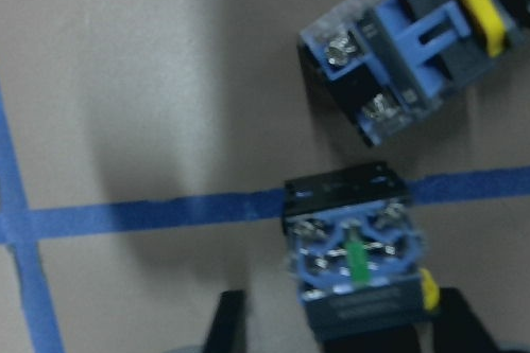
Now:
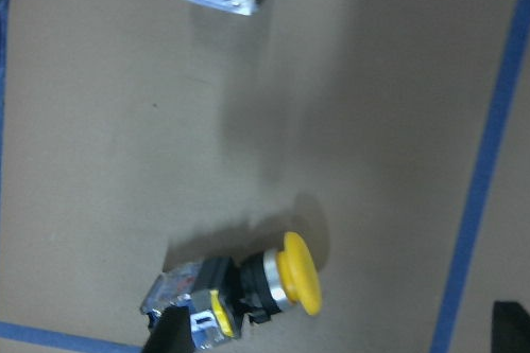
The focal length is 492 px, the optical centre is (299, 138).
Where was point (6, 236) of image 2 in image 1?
[6, 43]
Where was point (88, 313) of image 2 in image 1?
[188, 150]
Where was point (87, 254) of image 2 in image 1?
[158, 38]
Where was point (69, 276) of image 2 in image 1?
[137, 89]
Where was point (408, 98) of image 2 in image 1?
out of view
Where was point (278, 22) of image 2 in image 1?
out of view
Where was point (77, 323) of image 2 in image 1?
[172, 176]
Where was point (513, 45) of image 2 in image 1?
out of view
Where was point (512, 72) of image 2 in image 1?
out of view
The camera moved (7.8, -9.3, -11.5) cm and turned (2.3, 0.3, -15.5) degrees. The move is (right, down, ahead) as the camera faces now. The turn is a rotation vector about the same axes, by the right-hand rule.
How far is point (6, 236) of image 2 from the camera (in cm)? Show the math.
Match in image 1: (6, 43)
Lens distortion: small
Corrected for the turn = (6, 43) rotated by (-2.3, -0.3, 15.5) degrees = (39, -12)
Parallax in y = -12 - 236 = -248 px
Pixels from centre = -12 - 138 = -150 px
Depth = (focal length * move down - pixels from centre * move ahead) / parallax = (492 * (-9.3) - (-150) * (-11.5)) / (-248) = (-4575.6 - 1725) / (-248) = -6300.6 / (-248) = 25.4 cm
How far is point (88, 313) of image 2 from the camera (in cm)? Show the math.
Match in image 1: (188, 150)
Lens distortion: small
Corrected for the turn = (188, 150) rotated by (-2.3, -0.3, 15.5) degrees = (183, 139)
Parallax in y = 139 - 313 = -174 px
Pixels from centre = 139 - 138 = 1 px
Depth = (focal length * move down - pixels from centre * move ahead) / parallax = (492 * (-9.3) - 1 * (-11.5)) / (-174) = (-4575.6 - (-11.5)) / (-174) = -4564.1 / (-174) = 26.2 cm
